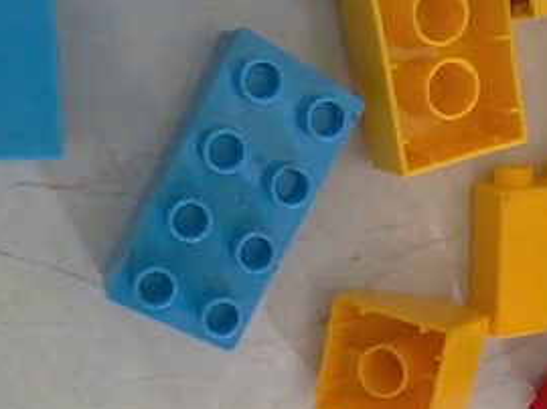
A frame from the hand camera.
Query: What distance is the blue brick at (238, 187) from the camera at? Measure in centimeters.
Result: 16.9cm
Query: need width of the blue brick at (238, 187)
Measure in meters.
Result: 0.033m
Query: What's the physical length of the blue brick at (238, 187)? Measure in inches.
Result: 2.5in
